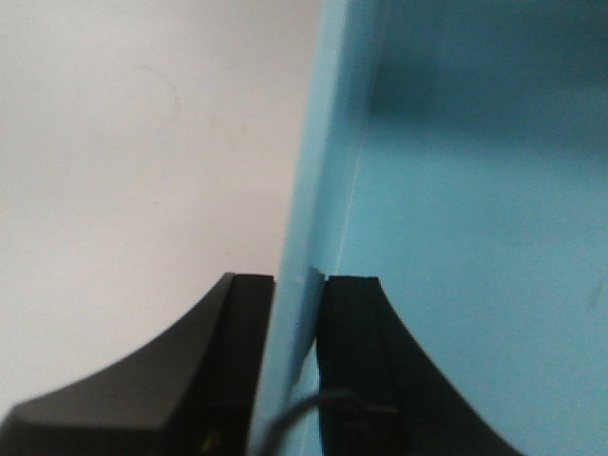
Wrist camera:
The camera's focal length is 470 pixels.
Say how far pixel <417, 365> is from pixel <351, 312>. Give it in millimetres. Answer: 19
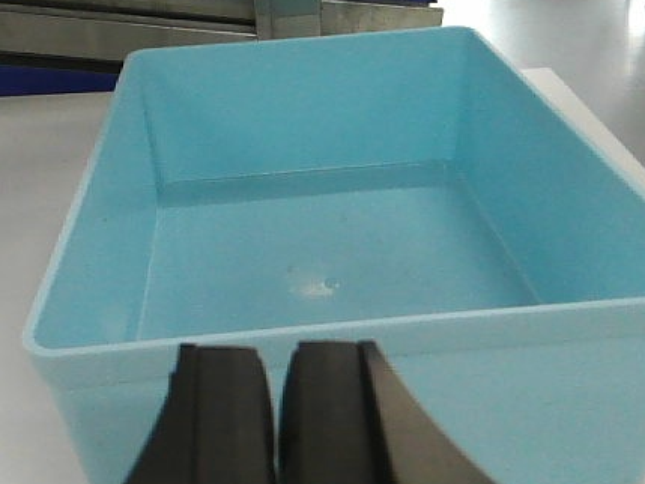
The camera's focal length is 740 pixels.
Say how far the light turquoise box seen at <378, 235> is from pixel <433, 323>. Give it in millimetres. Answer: 235
